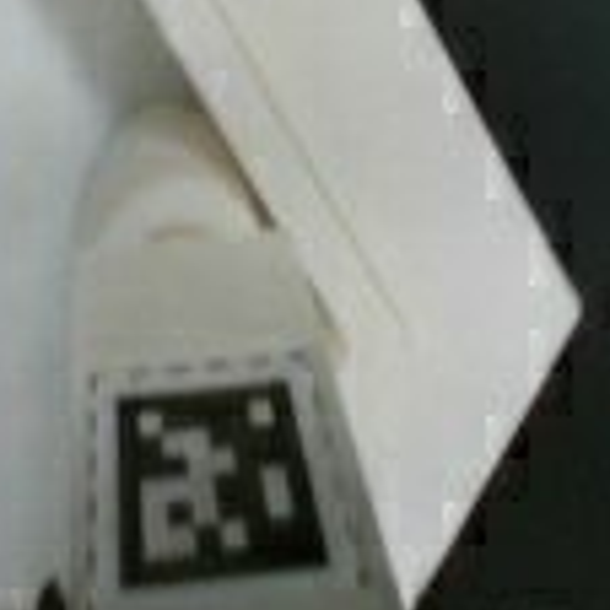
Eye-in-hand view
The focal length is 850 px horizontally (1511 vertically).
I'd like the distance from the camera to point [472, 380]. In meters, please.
0.143 m
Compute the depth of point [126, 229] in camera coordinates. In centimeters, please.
12.3 cm
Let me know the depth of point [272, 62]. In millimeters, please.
125 mm
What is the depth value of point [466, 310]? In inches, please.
5.5 in
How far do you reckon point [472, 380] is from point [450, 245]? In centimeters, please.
1.4 cm
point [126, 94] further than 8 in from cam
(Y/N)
N
